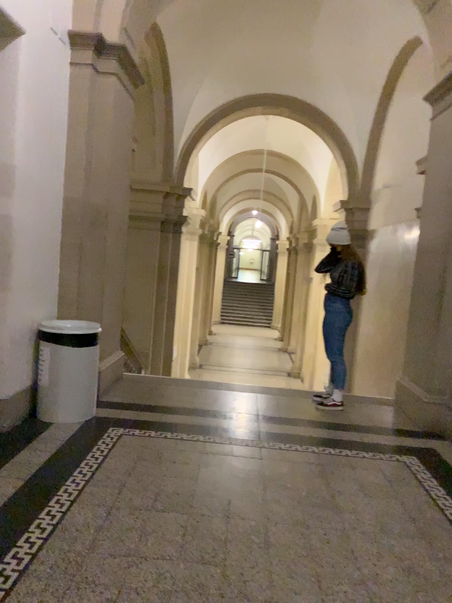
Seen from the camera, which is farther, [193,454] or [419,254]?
[419,254]

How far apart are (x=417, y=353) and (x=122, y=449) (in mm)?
2733

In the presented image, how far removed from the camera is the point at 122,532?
7.66ft

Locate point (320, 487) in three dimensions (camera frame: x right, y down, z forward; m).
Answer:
(0.56, 1.14, 2.96)

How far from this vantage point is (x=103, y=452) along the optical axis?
3217mm

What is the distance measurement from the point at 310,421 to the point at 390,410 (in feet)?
3.13

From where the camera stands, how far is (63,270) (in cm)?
420

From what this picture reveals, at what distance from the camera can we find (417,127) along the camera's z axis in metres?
4.87

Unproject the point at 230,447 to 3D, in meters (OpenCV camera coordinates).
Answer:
(0.04, 1.06, 3.47)

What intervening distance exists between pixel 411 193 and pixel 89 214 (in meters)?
3.06

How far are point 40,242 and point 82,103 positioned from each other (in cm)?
125

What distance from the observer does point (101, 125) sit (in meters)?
4.30

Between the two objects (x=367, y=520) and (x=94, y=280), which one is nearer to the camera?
(x=367, y=520)

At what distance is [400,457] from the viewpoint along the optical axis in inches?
140

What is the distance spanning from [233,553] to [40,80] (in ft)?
11.0

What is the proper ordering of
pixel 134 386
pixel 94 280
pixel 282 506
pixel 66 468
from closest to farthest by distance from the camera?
1. pixel 282 506
2. pixel 66 468
3. pixel 94 280
4. pixel 134 386

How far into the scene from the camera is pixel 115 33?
171 inches

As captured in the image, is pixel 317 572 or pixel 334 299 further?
pixel 334 299

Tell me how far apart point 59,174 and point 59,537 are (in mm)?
2820

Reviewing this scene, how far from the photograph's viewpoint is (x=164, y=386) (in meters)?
4.85

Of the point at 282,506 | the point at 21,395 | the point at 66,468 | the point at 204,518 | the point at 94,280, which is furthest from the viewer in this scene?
the point at 94,280

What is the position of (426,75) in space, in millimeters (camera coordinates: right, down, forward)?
(1914, -2090, 4742)

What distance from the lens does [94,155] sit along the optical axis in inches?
168
